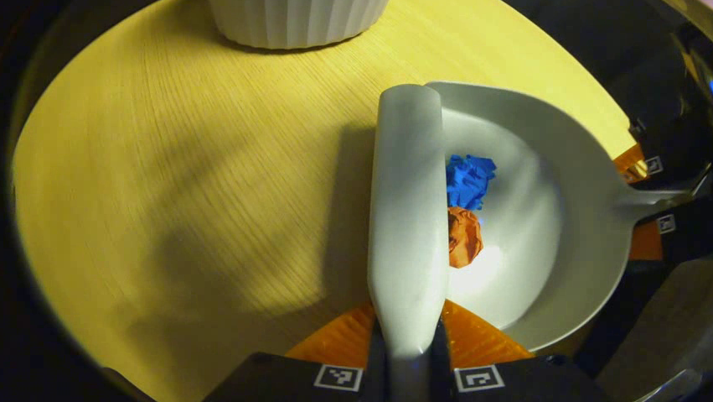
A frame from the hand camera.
Point x=178, y=193 and point x=453, y=50: how much farther off is the second one? Reply in plain English.
2.4 in.
Depth to the broom near x=407, y=208, please. Reply in plain English.
I'd say 4.4 in.
In this image, is point x=522, y=253 over 3.4 in away from the camera? True or false?
true
